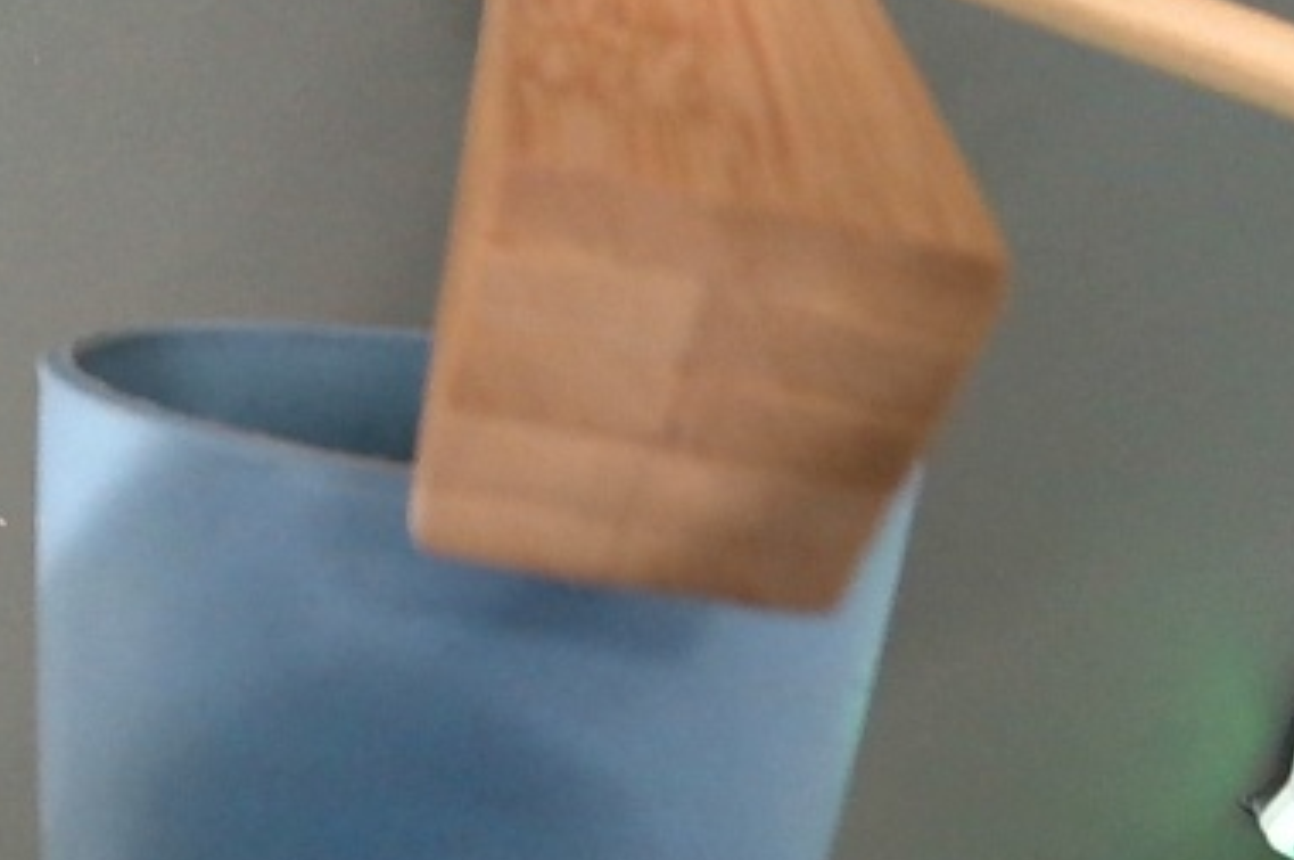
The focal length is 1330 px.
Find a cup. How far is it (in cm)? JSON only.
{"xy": [431, 854], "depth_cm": 9.6}
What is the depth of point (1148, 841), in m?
0.62
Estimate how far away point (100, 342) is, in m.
0.13
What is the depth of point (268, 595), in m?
0.09
